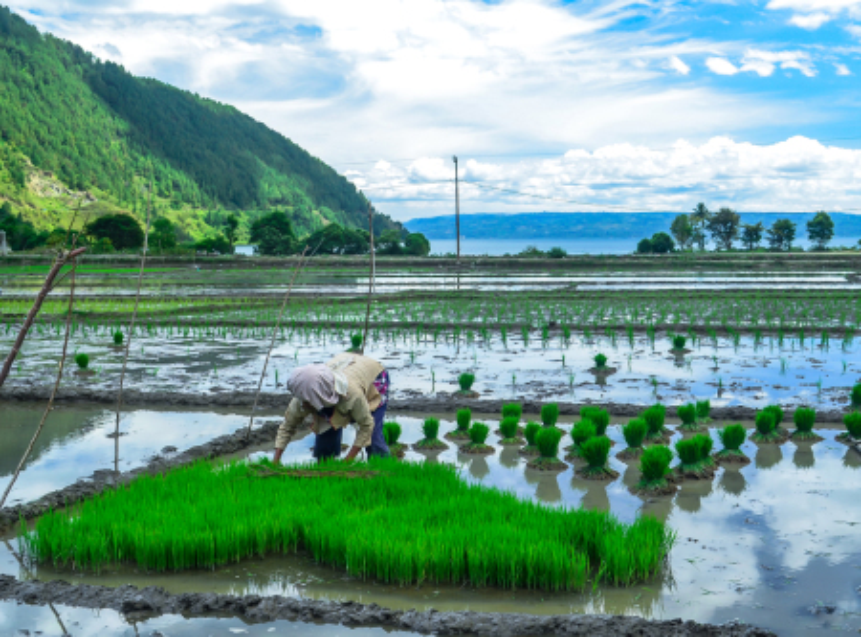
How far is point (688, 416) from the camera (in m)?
6.69
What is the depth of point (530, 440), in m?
6.18
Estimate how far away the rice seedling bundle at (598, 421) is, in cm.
637.9
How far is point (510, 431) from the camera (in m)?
6.50
